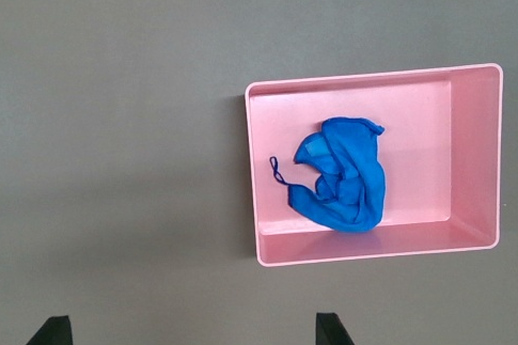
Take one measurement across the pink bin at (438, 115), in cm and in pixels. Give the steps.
Real span ≈ 33.0 cm
Opposite edges: (253, 175), (499, 155)
Apparent span = √((499 - 253)² + (175 - 155)²) = 247 px
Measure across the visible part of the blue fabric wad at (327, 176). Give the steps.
Real span ≈ 16.0 cm
Opposite edges: (327, 120), (327, 226)
Apparent span = 226 - 120 = 106 px
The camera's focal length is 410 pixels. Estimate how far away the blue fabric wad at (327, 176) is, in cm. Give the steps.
Depth = focal length × real span / apparent span = 410 × 16.0 / 106 = 61.9 cm
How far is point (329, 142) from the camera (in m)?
0.60
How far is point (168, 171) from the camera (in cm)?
63.6
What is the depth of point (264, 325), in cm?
67.6
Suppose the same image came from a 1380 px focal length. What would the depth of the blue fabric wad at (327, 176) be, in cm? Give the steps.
Depth = focal length × real span / apparent span = 1380 × 16.0 / 106 = 208.3 cm
